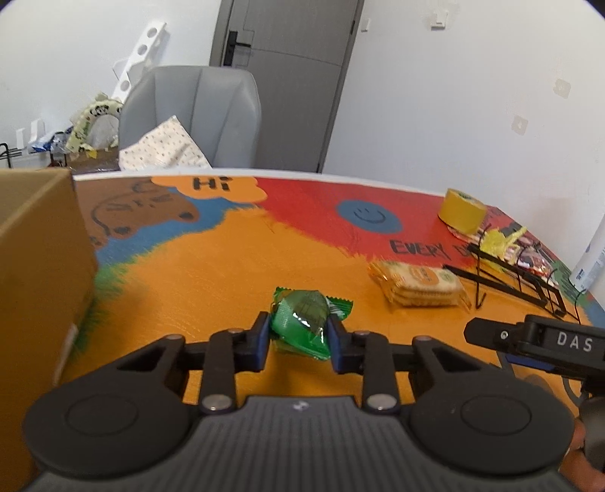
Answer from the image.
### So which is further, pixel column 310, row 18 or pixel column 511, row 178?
Pixel column 310, row 18.

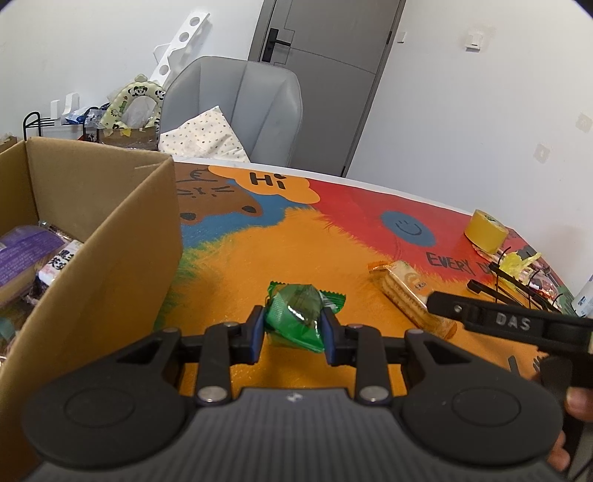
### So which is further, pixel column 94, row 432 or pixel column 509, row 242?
Pixel column 509, row 242.

